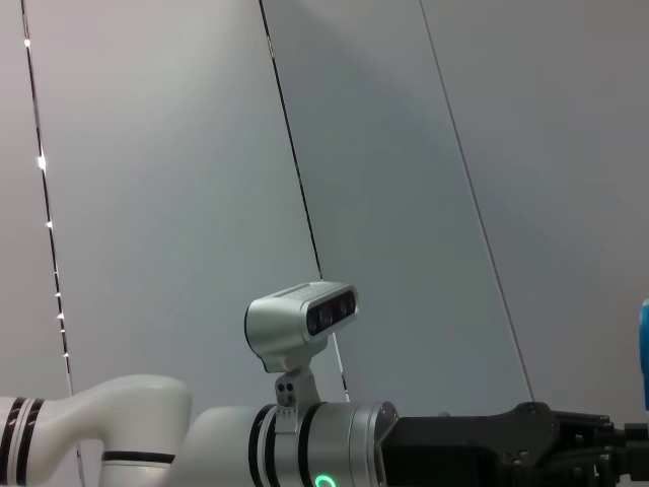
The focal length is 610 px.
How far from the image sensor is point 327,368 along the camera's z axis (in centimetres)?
99.3

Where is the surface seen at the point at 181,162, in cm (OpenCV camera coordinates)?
(-24.3, -13.3, 99.2)

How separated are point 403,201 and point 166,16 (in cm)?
56.4

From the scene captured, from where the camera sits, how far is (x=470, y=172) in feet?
2.31

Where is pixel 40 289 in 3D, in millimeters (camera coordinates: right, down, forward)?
(-398, 60, 846)

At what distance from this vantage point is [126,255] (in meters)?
0.91

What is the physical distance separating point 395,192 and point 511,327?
0.26 metres

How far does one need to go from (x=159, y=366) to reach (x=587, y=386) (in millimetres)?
572

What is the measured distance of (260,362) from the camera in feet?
3.11

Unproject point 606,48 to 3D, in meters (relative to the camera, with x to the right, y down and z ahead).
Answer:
(0.241, -0.173, 0.543)

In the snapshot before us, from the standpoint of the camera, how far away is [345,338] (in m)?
0.99

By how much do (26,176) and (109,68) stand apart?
228mm

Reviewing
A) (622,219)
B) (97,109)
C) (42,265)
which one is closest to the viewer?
(622,219)

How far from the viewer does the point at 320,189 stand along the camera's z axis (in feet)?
3.34

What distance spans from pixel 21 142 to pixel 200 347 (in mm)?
393

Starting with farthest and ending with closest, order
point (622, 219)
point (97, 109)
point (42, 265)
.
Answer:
point (97, 109) > point (42, 265) > point (622, 219)

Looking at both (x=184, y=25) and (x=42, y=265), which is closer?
(x=42, y=265)

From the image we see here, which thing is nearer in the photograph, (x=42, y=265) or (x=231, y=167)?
(x=42, y=265)

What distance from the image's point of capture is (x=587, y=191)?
0.57 meters

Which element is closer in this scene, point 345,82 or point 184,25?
point 345,82

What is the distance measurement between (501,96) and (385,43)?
0.770ft

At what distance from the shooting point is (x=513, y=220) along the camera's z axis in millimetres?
650

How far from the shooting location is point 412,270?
812 mm
